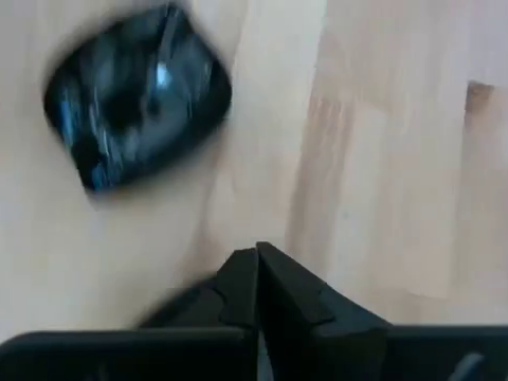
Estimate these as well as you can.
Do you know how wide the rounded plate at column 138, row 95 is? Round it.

That'd be about 8 centimetres.

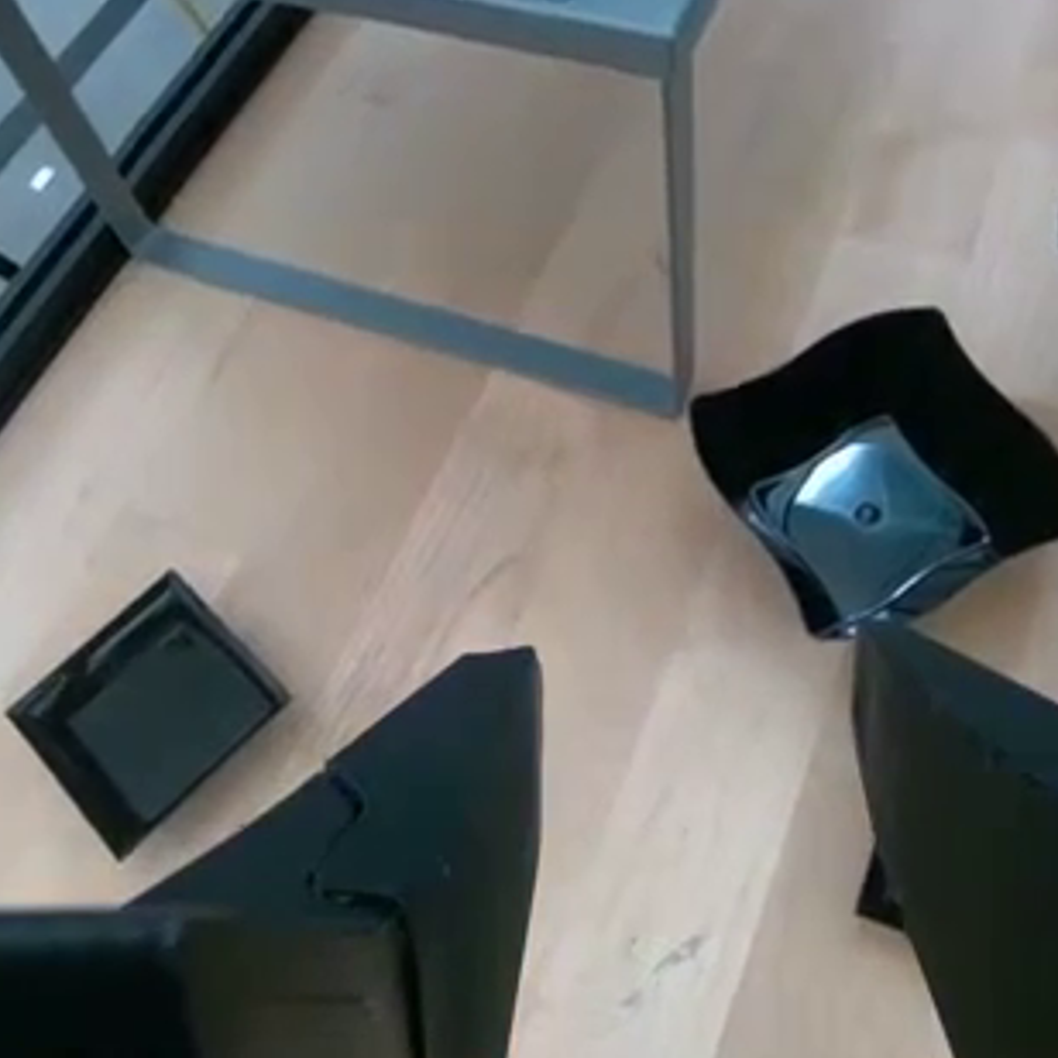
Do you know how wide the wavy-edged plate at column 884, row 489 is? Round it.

That'd be about 8 centimetres.

